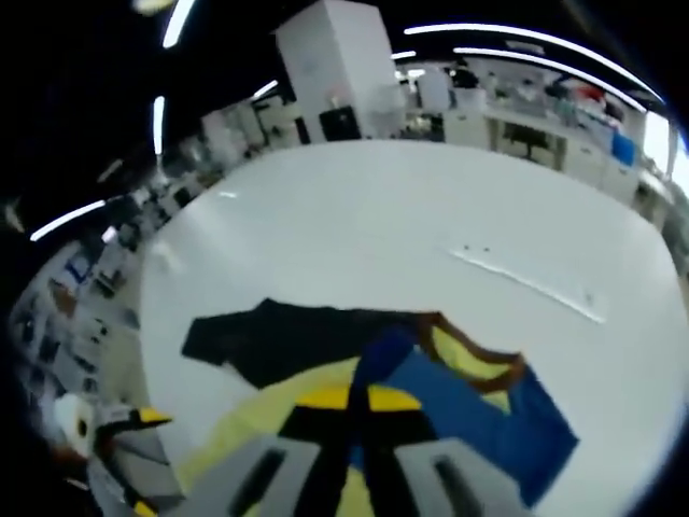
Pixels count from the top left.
### Could you estimate how far point (515,414) is from the camera?
6.2 inches

### Could you estimate how far the pale strip at pixel (533,285) is from the camera?
10.1 inches

### Could you estimate how far the blue sleeve at pixel (474,415) is from the camera?
6.2 inches

### Could you estimate how far the brown-trimmed collar at pixel (474,350) is from the camera?
8.8 inches

### Could you estimate how far point (465,325) is from the camera?
9.9 inches

### Could you estimate how far point (205,418) is from the camera?
9.1 inches

### Which of point (325,291) and point (171,255) is at the front, depth-wise?
point (325,291)

